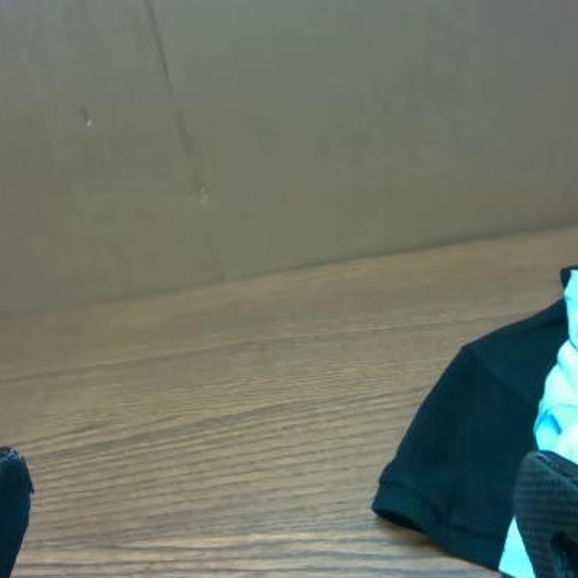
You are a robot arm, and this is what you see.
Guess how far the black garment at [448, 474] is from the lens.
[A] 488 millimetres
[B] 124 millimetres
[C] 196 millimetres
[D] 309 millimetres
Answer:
[D]
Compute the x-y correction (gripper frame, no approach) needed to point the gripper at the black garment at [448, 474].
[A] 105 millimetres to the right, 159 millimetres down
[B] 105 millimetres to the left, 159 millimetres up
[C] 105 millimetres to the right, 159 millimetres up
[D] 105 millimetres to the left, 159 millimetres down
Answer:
[A]
